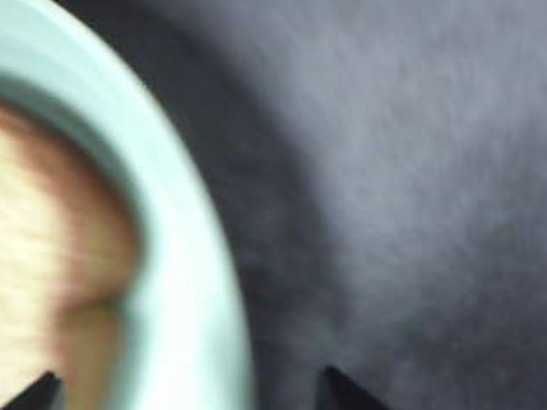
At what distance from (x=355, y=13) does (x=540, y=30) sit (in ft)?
0.113

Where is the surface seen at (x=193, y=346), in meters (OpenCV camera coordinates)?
(-0.016, 0.029, 0.158)

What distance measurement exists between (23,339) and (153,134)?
0.049 metres

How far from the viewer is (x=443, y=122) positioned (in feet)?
0.496

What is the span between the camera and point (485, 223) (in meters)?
0.146

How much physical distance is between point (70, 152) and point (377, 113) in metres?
0.064

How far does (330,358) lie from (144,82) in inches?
2.88

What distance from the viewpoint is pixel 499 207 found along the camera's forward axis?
0.146 meters

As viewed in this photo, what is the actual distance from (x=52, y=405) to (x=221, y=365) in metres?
0.050

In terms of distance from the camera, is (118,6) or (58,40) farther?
(118,6)

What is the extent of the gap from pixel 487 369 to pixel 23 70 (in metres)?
0.113

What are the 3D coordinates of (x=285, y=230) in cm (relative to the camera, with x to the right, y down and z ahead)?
(0.2, 0.5, 15.9)

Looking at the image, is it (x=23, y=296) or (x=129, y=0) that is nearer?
(x=23, y=296)

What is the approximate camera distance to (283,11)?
0.540 ft

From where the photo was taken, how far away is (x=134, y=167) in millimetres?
157

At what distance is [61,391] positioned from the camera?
11.7cm

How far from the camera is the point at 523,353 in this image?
0.465ft

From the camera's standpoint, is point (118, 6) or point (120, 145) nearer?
point (120, 145)

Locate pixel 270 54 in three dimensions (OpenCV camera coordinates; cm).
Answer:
(-0.1, -3.1, 16.5)

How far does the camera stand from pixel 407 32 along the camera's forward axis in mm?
155

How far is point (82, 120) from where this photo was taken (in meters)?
0.165
